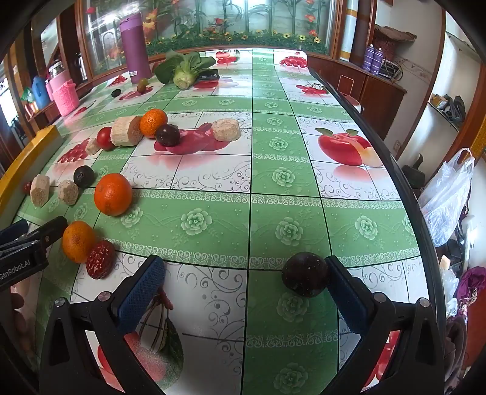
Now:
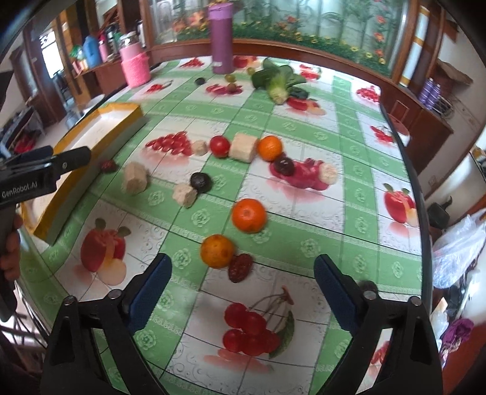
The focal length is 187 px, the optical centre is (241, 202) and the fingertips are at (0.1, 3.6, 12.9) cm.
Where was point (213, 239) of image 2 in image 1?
[69, 226]
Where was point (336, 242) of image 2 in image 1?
[238, 206]
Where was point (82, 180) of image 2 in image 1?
[10, 203]
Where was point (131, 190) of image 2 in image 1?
[37, 201]
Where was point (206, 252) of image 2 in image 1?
[63, 242]
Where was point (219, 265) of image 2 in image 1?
[75, 256]
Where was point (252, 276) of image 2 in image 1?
[117, 270]
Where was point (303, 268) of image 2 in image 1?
[184, 253]
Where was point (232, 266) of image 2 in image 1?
[89, 257]
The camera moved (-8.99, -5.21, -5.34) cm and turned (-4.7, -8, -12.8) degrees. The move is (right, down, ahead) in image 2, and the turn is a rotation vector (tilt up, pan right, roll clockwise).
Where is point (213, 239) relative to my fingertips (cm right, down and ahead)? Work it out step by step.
Same point in image 1: (69, 226)
Lens distortion: too large to triangulate
Depth by eye ≈ 16.5 cm
Right of the camera = (x - centre x) * depth / focal length = (213 - 241) * 16.5 / 187 = -2.5 cm
Down from the camera = (y - centre y) * depth / focal length = (239 - 202) * 16.5 / 187 = 3.3 cm
Offset = (right, down, depth) - fingertips = (-2.5, 3.3, 16.5) - (0.1, 3.6, 12.9) = (-2.6, -0.3, 3.6) cm
Is that point where the fingertips would close? no
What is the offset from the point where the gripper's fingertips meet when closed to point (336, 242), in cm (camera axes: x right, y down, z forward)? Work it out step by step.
Same point in image 1: (238, 206)
Lens distortion: too large to triangulate
Depth by eye ≈ 19.1 cm
Right of the camera ≈ 10.8 cm
Down from the camera ≈ 4.6 cm
Offset = (right, down, depth) - fingertips = (10.8, 4.6, 19.1) - (0.1, 3.6, 12.9) = (10.7, 1.0, 6.2) cm
Is that point where the fingertips would close? no
